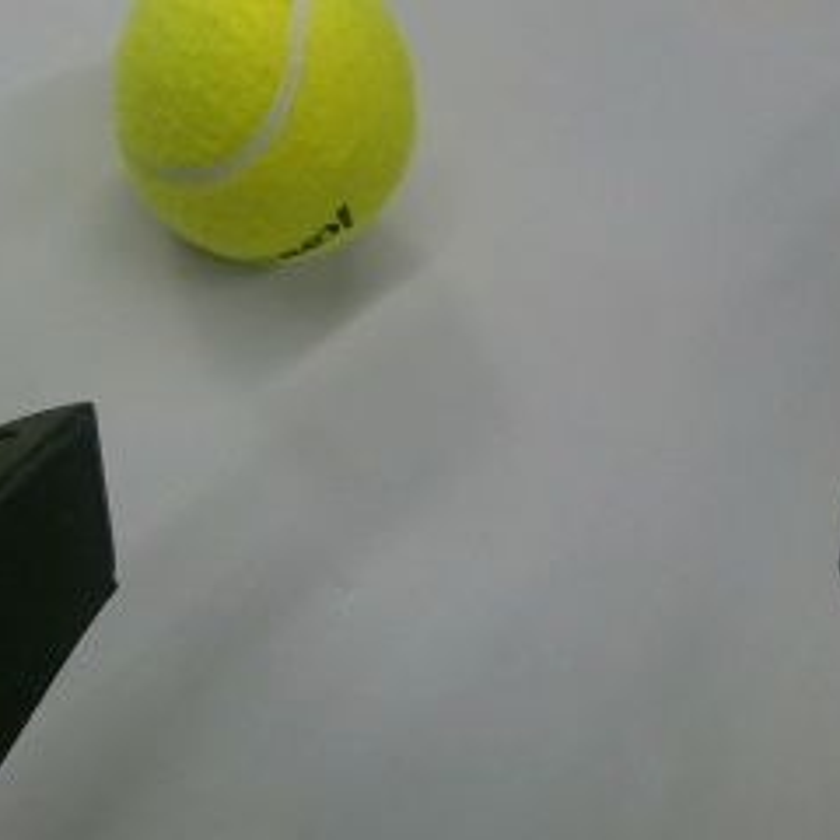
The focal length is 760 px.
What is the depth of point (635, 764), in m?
0.16
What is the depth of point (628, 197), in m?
0.24
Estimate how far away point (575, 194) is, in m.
0.23
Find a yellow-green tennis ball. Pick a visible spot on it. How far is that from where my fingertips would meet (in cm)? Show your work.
Where the fingertips would meet: at (463, 434), depth ≈ 11.2 cm
Yellow-green tennis ball: at (264, 82), depth ≈ 13.8 cm
Forward = object depth - fingertip depth = 13.8 - 11.2 = 2.6 cm
Right of the fingertips ≈ -3.4 cm
Down from the fingertips ≈ -6.4 cm
Straight-line distance = √(forward² + right² + down²) = √(2.6² + (-3.4)² + (-6.4)²) = 7.7 cm
